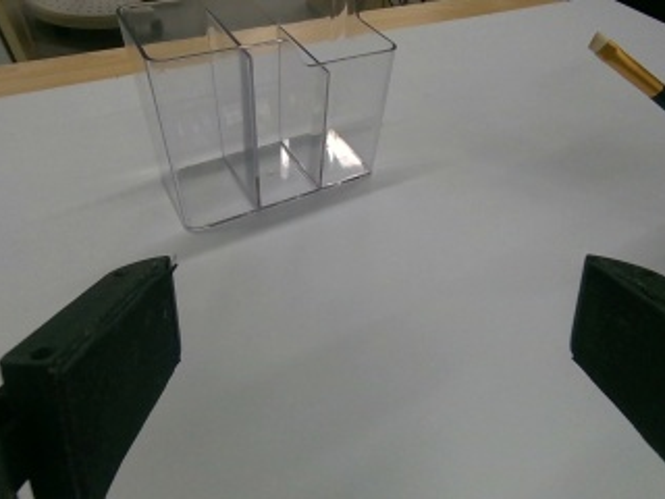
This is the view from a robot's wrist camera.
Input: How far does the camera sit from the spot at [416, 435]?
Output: 19 cm.
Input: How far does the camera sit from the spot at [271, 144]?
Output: 24 cm.
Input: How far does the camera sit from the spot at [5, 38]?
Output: 111 cm.
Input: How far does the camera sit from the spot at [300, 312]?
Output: 23 cm.
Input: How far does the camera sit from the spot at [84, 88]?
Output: 35 cm.
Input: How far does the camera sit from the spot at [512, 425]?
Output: 20 cm.
